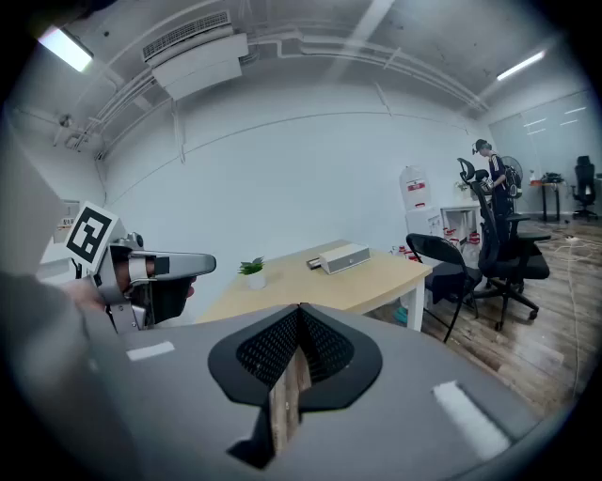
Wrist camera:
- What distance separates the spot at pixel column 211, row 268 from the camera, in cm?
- 17.0 cm.
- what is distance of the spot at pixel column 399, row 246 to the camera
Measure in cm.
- 138.8 cm.
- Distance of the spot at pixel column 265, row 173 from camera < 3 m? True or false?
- True.
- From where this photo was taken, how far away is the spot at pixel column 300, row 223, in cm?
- 135.7 cm.
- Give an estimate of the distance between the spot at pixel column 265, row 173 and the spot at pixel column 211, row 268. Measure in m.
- 1.322 m.
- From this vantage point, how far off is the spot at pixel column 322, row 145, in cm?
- 131.6 cm.
